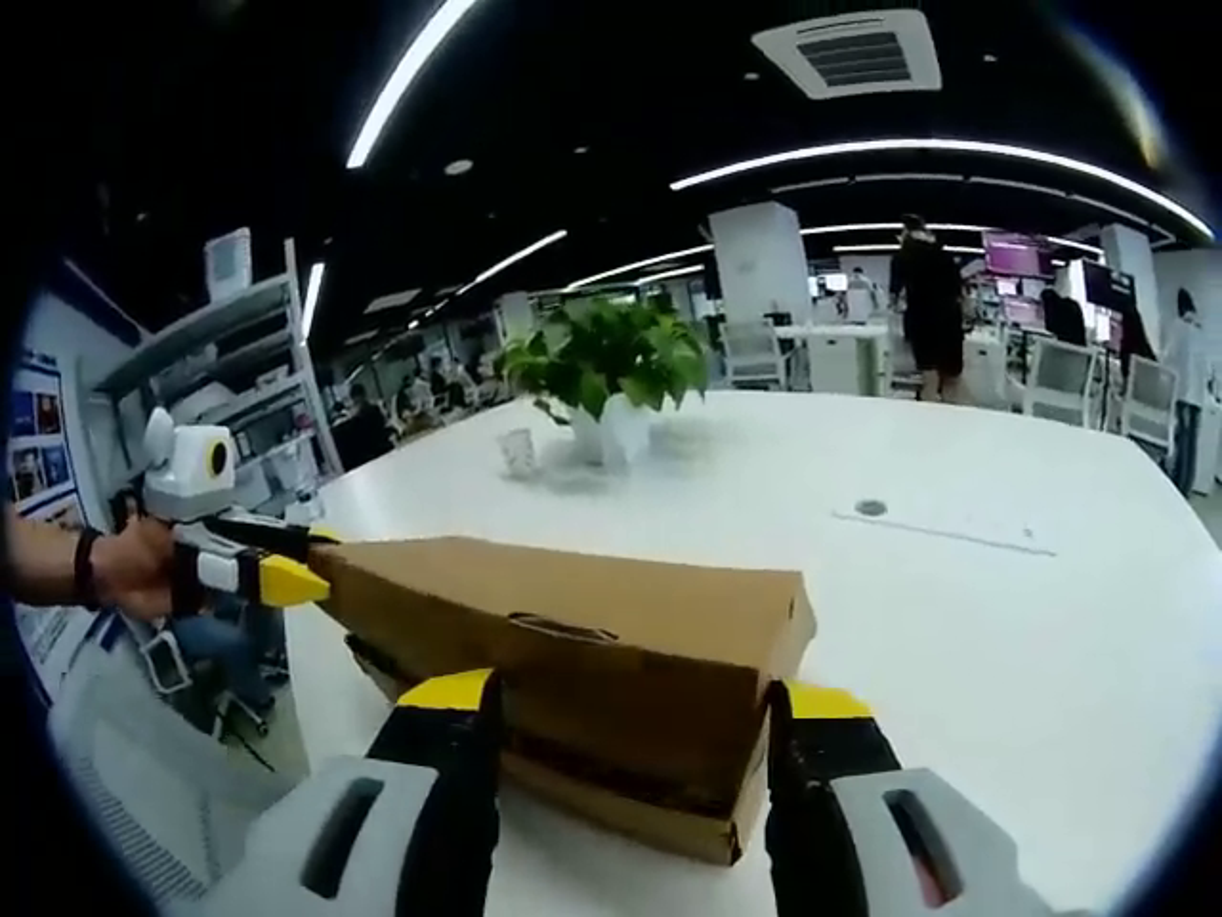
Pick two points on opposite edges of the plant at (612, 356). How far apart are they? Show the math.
Actual span ≈ 34.0 cm
Edge pixels: (504, 374), (699, 343)
Span in the image = sqrt((699 - 504)^2 + (374 - 343)^2) = 197 px
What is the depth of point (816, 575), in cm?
34.8
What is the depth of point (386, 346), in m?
5.060
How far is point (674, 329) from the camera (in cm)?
65.2
